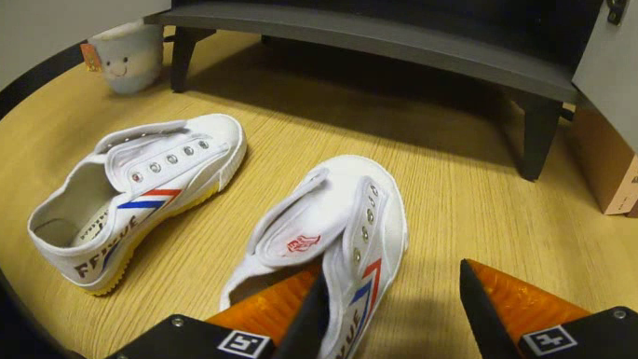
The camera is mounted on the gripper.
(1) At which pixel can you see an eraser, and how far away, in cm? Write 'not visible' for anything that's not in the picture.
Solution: not visible
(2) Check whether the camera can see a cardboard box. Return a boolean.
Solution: true
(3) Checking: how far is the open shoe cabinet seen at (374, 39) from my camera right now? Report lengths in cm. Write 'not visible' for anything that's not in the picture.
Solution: 21
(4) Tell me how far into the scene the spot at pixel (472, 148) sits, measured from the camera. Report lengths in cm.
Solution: 31
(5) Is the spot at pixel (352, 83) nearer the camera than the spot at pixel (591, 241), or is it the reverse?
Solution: spot at pixel (591, 241)
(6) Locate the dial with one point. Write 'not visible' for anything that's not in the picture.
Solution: not visible
